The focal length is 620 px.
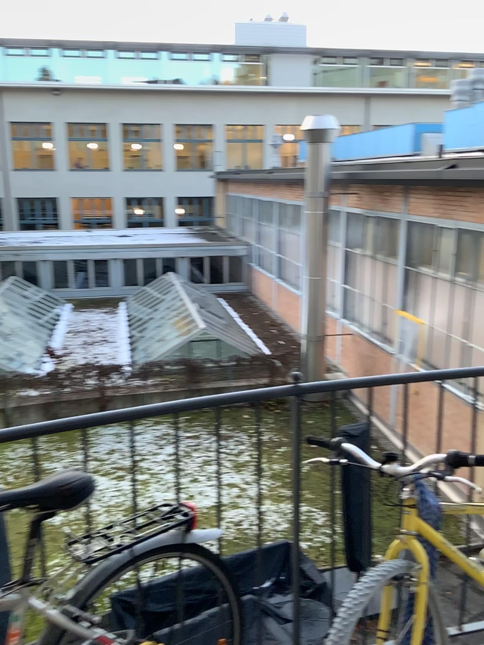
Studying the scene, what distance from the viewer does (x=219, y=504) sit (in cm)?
183

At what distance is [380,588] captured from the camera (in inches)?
69.1

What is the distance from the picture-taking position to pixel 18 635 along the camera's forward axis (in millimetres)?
1428

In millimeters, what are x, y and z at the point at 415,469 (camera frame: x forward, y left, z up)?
(1692, -472, -399)

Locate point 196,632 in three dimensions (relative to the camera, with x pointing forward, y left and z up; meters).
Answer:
(1.77, 0.13, -0.88)

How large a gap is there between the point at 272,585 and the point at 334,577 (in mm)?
204

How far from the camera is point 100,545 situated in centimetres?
161

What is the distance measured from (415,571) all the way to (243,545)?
1.66ft

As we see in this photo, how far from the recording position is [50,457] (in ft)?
5.25

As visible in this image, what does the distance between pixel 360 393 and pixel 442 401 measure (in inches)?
11.6

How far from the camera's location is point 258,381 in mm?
1826

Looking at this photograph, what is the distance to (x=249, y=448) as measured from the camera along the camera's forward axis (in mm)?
1844

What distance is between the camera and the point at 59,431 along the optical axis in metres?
1.60

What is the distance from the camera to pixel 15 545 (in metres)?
1.43

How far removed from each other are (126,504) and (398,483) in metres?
0.78

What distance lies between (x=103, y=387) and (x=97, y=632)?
0.61m

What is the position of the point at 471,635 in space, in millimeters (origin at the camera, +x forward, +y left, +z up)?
(2194, -804, -1099)

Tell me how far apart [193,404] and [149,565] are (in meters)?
0.45
